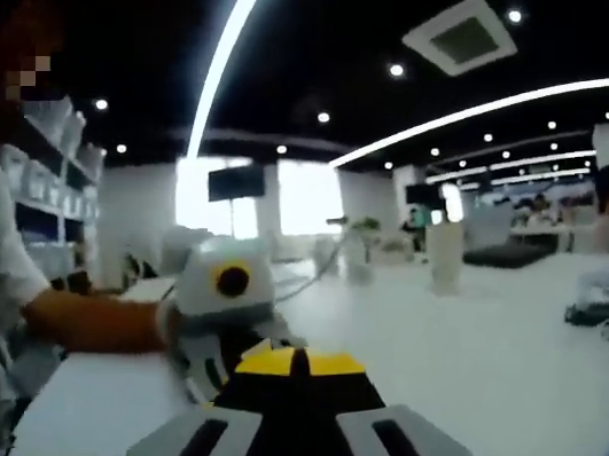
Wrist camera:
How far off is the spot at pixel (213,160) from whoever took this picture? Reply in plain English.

About 448.3 cm from the camera.

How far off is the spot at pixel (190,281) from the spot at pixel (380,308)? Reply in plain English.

~32.0 cm

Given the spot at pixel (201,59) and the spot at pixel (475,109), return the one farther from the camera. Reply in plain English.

My answer is the spot at pixel (475,109).

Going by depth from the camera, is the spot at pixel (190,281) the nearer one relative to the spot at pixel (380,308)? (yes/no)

Yes.

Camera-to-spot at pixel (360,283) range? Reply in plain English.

It's about 58.6 cm away.

